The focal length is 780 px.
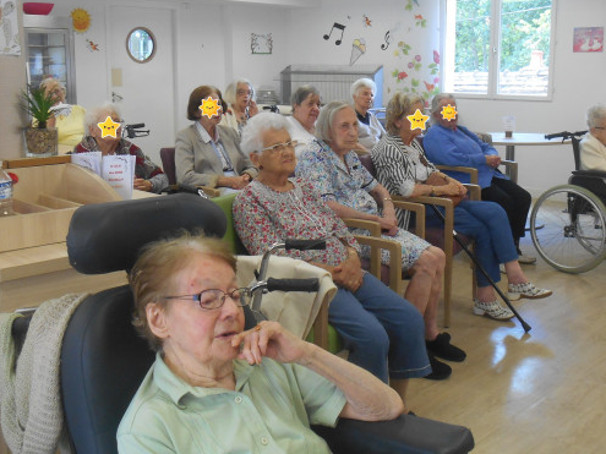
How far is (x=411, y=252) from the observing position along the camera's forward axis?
11.7 ft

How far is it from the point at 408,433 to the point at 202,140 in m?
3.20

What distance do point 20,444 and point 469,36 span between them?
25.0ft

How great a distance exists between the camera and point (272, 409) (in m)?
1.59

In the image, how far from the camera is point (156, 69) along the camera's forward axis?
8.82 meters

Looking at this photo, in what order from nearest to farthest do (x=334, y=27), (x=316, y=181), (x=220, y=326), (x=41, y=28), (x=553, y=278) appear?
1. (x=220, y=326)
2. (x=316, y=181)
3. (x=553, y=278)
4. (x=41, y=28)
5. (x=334, y=27)

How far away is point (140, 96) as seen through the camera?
28.5 feet

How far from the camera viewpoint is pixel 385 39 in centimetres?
897

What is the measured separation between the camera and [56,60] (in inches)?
314

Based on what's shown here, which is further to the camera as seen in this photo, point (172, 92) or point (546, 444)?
point (172, 92)

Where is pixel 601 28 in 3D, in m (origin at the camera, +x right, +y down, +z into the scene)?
(2.82, -1.87, 7.35)

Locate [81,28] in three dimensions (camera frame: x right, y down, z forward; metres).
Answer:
(-2.29, -2.05, 8.04)

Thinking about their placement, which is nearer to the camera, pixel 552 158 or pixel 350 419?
pixel 350 419

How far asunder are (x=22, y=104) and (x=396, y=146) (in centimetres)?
216

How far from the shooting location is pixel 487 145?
527cm

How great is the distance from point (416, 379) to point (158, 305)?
7.02ft

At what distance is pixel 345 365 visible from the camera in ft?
5.29

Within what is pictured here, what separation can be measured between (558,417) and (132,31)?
689 cm

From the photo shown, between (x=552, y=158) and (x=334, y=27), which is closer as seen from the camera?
(x=552, y=158)

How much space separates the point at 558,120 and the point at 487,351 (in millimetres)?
4702

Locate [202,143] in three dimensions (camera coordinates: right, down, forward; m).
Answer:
(-0.59, -0.49, 4.57)

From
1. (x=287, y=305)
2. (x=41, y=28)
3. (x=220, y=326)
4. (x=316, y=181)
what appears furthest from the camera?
(x=41, y=28)

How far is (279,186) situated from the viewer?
307 cm
